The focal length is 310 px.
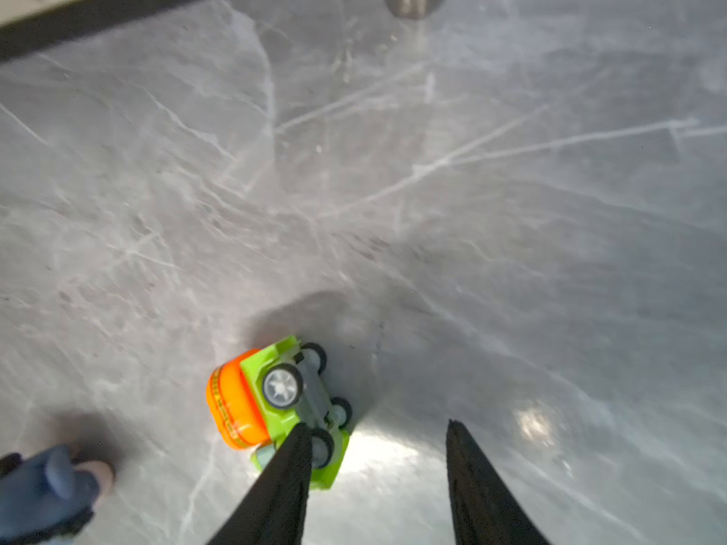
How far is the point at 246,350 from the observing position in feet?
0.44

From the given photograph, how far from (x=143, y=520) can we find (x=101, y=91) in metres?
0.18

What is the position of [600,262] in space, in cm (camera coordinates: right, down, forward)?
(8.6, -0.3, 10.7)

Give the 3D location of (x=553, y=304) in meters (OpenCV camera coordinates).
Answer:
(0.071, 0.011, 0.110)

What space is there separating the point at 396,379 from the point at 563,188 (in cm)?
9.3

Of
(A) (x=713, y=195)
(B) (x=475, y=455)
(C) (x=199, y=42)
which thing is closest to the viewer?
(B) (x=475, y=455)

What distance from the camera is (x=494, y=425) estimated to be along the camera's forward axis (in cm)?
11.6

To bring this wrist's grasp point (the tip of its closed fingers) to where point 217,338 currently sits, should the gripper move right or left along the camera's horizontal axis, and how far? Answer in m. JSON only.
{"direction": "left", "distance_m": 0.067}

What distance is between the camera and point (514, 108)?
111 millimetres

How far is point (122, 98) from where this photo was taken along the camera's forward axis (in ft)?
0.47

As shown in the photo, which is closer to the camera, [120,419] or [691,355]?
[691,355]

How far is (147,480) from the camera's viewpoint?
0.476 feet

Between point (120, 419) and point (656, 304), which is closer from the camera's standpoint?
point (656, 304)

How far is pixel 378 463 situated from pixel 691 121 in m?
0.17

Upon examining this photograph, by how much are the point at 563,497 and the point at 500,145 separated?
125 mm

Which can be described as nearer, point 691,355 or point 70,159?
point 691,355

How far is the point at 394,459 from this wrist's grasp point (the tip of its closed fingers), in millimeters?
37

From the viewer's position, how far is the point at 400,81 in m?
0.12

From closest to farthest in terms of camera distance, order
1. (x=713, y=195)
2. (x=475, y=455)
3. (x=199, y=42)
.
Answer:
1. (x=475, y=455)
2. (x=713, y=195)
3. (x=199, y=42)

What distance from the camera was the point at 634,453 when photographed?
0.11 metres

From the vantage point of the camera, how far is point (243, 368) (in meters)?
0.11

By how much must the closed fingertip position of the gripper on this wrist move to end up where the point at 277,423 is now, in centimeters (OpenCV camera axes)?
(-3.2, -0.1, 0.8)

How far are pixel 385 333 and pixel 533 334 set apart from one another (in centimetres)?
5.6

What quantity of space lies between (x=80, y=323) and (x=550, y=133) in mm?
216

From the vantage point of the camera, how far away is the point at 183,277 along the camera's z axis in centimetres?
13.9

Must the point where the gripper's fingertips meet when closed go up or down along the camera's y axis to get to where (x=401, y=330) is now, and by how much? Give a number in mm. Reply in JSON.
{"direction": "up", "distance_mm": 26}

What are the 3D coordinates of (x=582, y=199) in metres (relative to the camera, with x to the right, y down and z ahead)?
(0.080, -0.025, 0.107)
